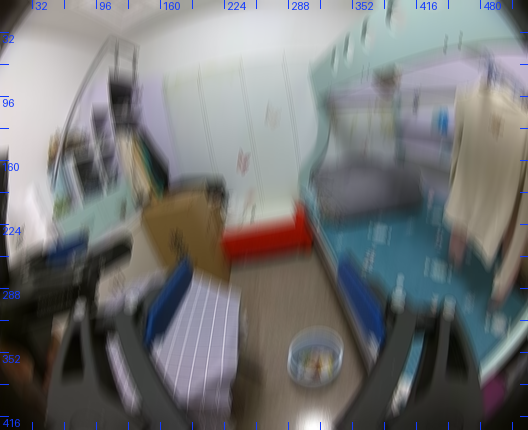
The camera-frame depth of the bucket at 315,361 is 0.78 metres.
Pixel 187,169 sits 1.87 metres from the camera.
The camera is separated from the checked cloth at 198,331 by 0.46 metres.
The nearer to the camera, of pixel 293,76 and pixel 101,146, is pixel 101,146.
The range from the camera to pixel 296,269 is 1.67 metres.
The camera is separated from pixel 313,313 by 1.19 metres.
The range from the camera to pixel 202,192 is 1.46 metres.
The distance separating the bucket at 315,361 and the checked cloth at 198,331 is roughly 0.70 metres.
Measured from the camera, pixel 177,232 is 1.31 metres away.
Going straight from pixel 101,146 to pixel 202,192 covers 0.85 metres.
